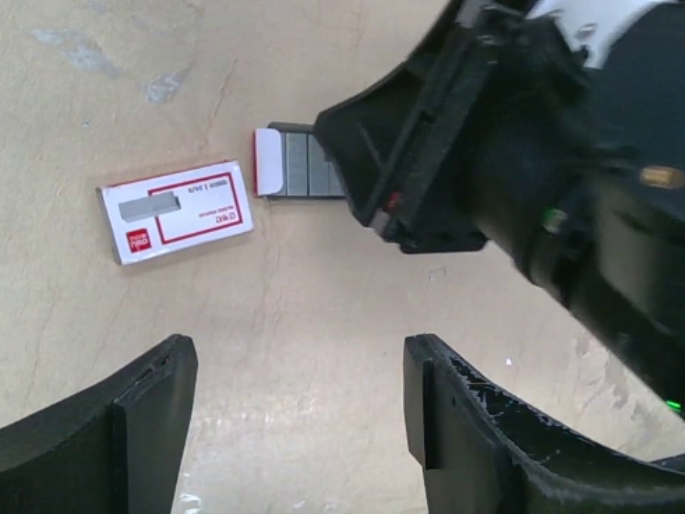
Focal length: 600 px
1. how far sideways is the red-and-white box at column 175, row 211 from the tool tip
It's 0.071 meters to the left.
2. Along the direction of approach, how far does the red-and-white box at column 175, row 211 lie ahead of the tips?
0.126 meters forward.
